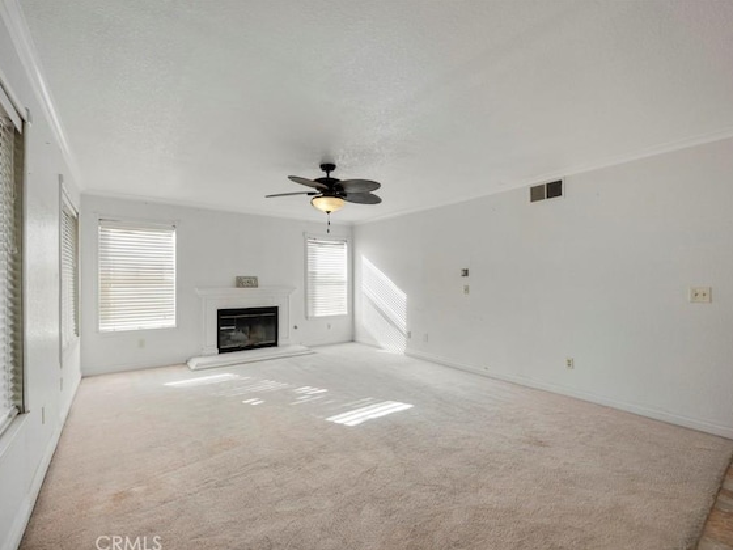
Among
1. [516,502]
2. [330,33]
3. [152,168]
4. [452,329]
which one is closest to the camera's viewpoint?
[330,33]

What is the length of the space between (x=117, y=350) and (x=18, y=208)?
3735 mm

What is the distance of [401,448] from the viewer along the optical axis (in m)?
2.74

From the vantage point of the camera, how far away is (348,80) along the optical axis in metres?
2.16

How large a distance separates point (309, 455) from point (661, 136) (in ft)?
12.6

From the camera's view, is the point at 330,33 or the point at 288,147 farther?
the point at 288,147

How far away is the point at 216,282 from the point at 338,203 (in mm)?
3164

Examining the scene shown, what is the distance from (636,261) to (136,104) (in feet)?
14.4

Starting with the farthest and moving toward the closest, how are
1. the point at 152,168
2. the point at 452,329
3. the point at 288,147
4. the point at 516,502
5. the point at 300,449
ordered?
1. the point at 452,329
2. the point at 152,168
3. the point at 288,147
4. the point at 300,449
5. the point at 516,502

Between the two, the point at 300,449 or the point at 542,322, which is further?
the point at 542,322

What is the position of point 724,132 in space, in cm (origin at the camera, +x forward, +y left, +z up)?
(293, -289, 114)

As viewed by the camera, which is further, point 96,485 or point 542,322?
point 542,322

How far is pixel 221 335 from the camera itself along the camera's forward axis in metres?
5.83

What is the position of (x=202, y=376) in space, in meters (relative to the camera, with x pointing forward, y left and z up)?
(4.75, 2.16, -1.33)

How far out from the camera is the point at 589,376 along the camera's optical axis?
12.5 ft

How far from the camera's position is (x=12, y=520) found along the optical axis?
5.52ft

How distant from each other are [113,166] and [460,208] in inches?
168

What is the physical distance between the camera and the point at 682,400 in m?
3.17

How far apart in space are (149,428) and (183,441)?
486 millimetres

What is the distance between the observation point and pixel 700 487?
2244 millimetres

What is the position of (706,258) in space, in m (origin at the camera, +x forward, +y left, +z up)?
(3.05, -2.85, 0.14)

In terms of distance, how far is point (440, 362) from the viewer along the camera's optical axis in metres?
5.49

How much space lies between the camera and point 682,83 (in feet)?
7.31
